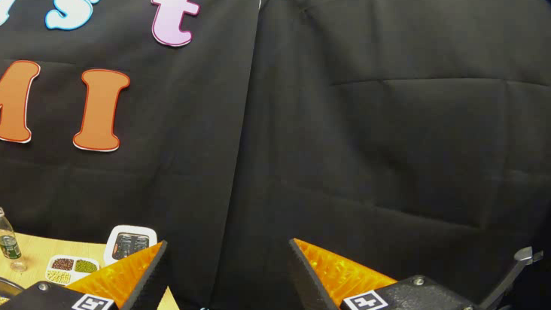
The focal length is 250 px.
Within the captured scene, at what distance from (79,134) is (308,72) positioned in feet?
2.761

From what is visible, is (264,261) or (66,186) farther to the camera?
(264,261)

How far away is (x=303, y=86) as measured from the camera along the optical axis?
835 millimetres

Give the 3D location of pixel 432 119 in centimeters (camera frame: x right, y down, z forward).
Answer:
(39.3, -8.7, 49.4)

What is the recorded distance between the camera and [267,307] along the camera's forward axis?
32.04 inches

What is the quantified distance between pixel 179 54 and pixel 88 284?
910 millimetres

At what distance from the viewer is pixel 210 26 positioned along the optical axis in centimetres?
83.8

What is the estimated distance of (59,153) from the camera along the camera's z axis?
551 millimetres

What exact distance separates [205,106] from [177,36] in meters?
0.334

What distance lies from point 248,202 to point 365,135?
1.816 feet

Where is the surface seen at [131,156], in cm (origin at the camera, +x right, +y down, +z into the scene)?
(-49.7, 1.5, 72.8)

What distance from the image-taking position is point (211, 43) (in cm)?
85.4

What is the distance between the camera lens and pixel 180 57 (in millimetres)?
785

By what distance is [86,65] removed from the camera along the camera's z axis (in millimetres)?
548

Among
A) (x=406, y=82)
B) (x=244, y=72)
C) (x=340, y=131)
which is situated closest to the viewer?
(x=406, y=82)

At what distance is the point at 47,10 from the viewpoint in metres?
0.382

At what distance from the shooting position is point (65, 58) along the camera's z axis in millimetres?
489

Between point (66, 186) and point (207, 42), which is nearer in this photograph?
point (66, 186)

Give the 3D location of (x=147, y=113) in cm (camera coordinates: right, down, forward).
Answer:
(-44.5, -16.5, 74.8)

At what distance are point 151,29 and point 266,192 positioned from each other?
2.694ft

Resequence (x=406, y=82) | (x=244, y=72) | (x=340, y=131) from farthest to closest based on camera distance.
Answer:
(x=244, y=72) > (x=340, y=131) > (x=406, y=82)

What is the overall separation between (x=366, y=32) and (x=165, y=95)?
73.7cm

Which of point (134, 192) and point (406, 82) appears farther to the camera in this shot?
point (134, 192)
